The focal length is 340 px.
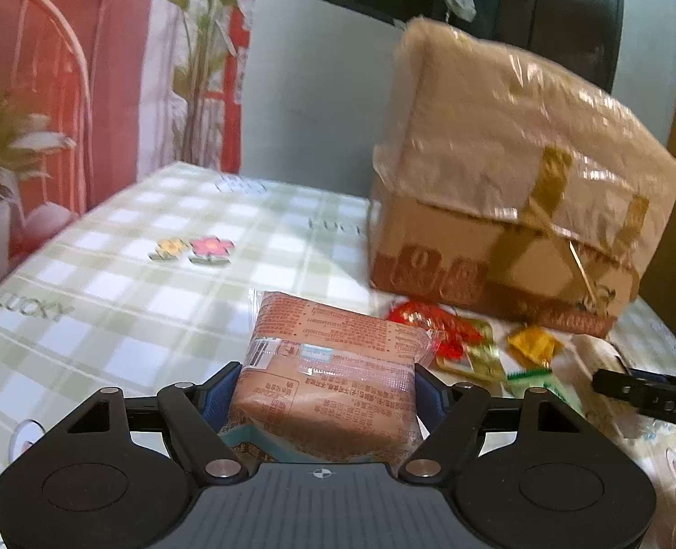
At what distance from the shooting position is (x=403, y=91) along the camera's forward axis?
0.236m

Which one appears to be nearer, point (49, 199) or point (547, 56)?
point (49, 199)

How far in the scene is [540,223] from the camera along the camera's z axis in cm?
23.5

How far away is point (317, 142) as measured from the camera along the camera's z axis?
50.87 inches

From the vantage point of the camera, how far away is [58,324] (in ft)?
0.593

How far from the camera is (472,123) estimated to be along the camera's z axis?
0.208 m

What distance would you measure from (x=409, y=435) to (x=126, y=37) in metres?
0.528

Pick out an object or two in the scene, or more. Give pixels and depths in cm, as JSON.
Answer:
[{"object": "orange bread pack", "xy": [329, 376], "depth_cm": 11.7}]

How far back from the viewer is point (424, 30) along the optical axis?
0.186 m

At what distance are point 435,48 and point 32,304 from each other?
35.5cm

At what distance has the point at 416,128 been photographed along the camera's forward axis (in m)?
0.217

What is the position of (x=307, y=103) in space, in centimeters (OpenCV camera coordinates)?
(-10.9, -64.4, 116.2)

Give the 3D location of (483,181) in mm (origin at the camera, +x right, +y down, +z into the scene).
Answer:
(107, -69, 228)

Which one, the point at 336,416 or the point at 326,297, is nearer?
the point at 336,416

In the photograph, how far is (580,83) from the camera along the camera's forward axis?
177 mm

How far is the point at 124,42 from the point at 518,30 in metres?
1.751

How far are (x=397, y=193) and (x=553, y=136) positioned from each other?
5.18 inches

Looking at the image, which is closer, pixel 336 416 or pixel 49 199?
pixel 336 416
